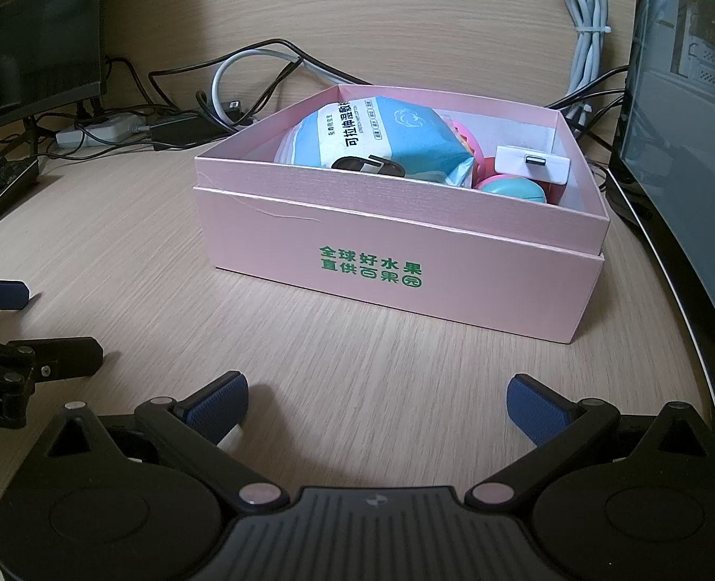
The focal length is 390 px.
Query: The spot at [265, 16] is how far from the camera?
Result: 0.363 m
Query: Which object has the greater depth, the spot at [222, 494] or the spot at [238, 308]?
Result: the spot at [238, 308]
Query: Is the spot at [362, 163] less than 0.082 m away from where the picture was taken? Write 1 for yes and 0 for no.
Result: 0
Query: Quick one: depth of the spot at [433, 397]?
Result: 0.154 m
